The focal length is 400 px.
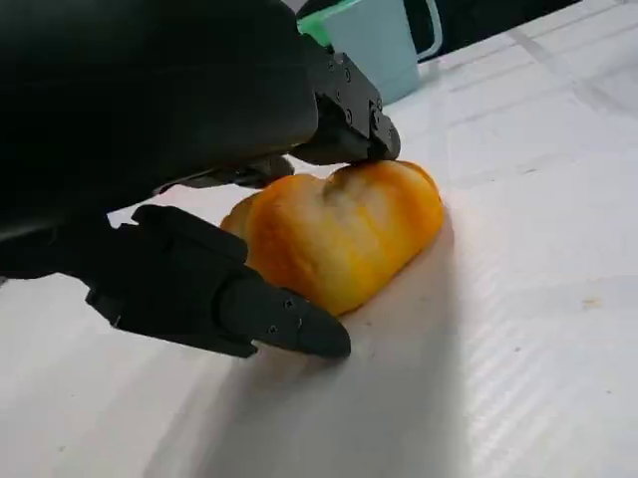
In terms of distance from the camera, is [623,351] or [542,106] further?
[542,106]

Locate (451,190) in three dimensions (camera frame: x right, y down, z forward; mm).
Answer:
(64, -25, 198)

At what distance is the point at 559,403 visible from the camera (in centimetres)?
9.2

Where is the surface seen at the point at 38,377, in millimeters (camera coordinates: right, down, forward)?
(-161, 78, 219)

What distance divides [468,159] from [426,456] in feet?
0.553

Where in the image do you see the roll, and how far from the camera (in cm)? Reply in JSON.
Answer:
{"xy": [344, 234], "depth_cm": 14.4}

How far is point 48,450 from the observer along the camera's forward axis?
0.531 feet

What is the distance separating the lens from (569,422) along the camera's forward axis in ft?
0.290

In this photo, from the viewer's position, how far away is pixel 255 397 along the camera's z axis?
5.40 inches

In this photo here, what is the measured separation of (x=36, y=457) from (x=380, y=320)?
15.4 cm

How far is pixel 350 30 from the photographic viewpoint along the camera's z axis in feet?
1.158

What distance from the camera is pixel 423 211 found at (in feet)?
0.515

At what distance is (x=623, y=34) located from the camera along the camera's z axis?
286 mm

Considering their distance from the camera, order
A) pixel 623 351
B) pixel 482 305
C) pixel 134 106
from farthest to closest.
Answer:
1. pixel 482 305
2. pixel 623 351
3. pixel 134 106

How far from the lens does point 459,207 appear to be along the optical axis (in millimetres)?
182

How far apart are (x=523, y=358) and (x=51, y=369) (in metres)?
0.243

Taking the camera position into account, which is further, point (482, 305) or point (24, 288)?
point (24, 288)

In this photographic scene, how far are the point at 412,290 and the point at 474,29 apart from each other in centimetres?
67.7
